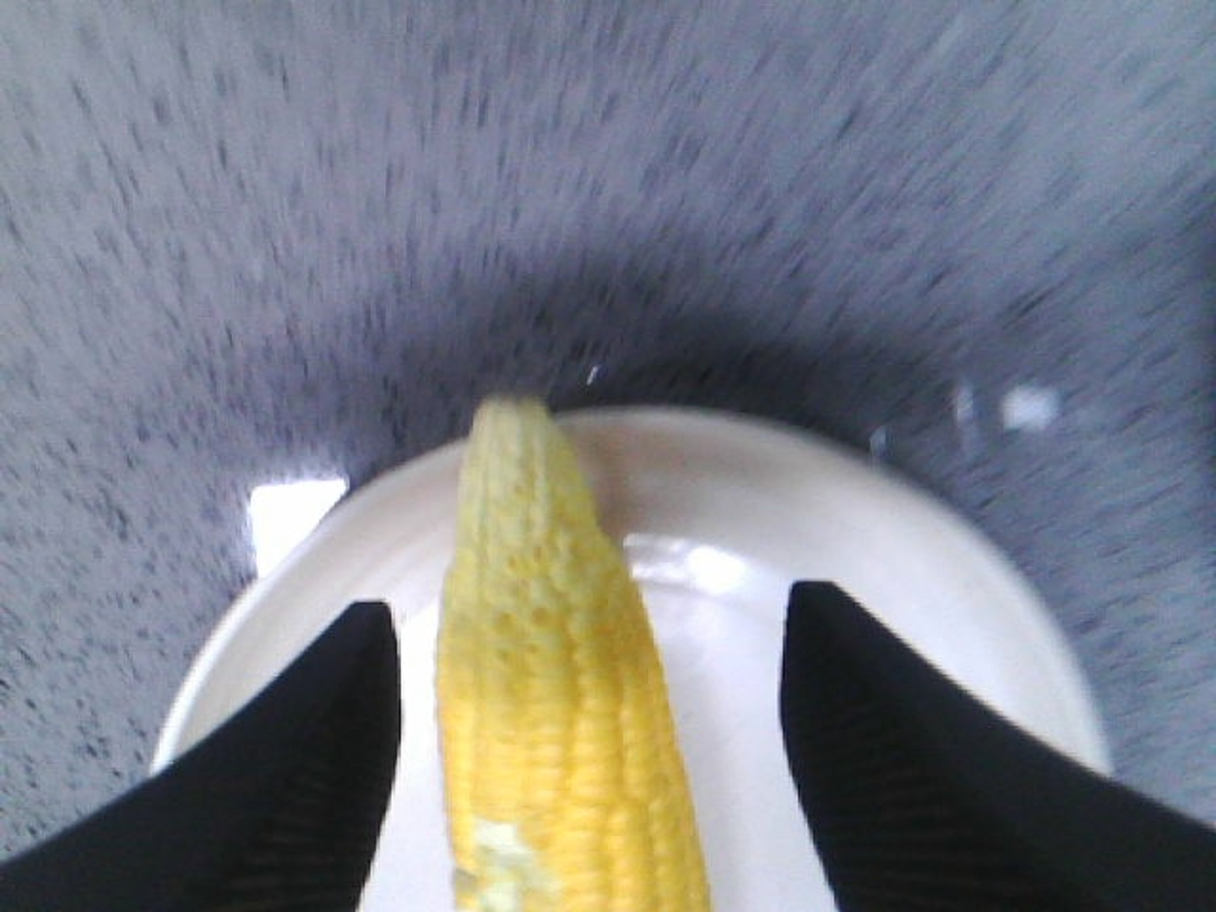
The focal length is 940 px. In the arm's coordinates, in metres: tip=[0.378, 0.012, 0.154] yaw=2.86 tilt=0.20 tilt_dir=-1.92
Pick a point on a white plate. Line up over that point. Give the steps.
White plate: pixel (728, 508)
Where the gripper would land: (577, 553)
Offset right in the image ≈ 0.033 m
Offset up in the image ≈ -0.001 m
Image right, in the arm's axes = (cos(yaw), sin(yaw)) = (cos(2.86), sin(2.86)) = (-0.961, 0.278)
Image up, in the arm's axes = (-sin(yaw), cos(yaw)) = (-0.278, -0.961)
Move = offset right × image right + offset up × image up = 0.033 × (-0.961, 0.278) + (-0.001) × (-0.278, -0.961) = (-0.031, 0.010) m
Goal = tip + move = (0.378, 0.012) + (-0.031, 0.010) = (0.347, 0.022) m
Distance to move = √((-0.031)² + 0.010²) = 0.033 m
Lined up already (within 0.02 m)? 0.033 ≥ 0.02, so no
